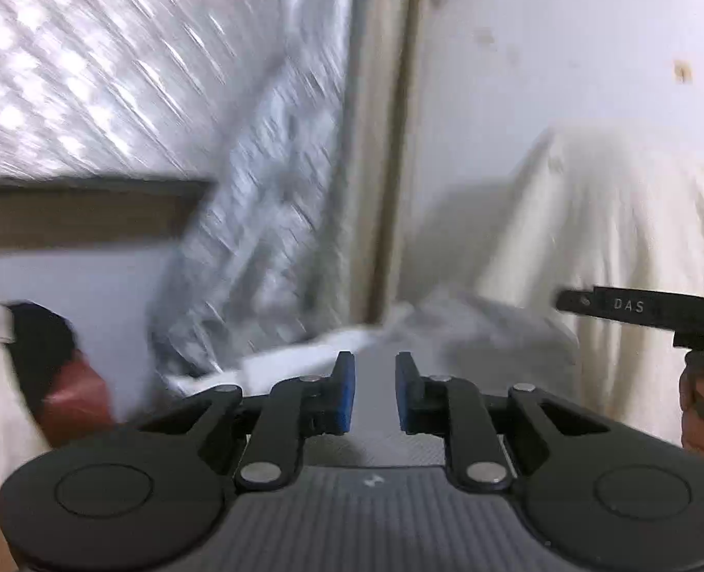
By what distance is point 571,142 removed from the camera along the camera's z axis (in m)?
0.735

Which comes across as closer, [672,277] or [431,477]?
[431,477]

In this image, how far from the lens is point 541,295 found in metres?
0.687

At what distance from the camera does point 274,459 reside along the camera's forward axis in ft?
0.220

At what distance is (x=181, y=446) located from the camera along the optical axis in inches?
2.68

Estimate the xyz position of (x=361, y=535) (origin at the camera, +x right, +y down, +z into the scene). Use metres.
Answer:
(0.001, 0.037, 0.050)

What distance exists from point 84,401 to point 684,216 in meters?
1.121

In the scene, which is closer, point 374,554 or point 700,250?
point 374,554

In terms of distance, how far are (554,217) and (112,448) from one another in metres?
0.812

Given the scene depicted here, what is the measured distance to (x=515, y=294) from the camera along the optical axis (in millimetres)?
724

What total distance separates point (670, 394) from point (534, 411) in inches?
28.99

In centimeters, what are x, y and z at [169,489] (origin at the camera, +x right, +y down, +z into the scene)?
(-3.2, 3.5, 5.6)

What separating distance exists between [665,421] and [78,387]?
1.007m

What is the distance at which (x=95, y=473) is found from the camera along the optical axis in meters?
0.056

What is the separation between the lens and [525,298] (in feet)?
2.333

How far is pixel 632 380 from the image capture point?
1.830ft

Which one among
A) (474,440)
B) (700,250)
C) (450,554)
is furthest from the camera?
(700,250)

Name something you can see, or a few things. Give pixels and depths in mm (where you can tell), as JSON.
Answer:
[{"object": "silvery patterned curtain", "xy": [83, 56]}, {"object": "crumpled grey garment", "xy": [480, 324]}, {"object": "pale wall", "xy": [573, 56]}, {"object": "cream sheet", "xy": [624, 242], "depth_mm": 618}]
